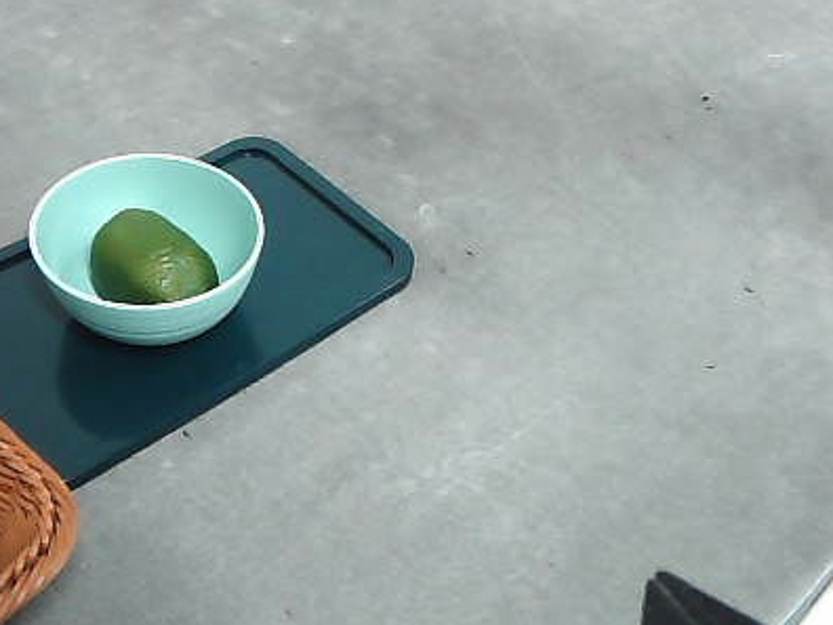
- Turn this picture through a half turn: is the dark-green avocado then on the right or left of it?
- Right
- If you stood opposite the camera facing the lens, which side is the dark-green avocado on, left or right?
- Right
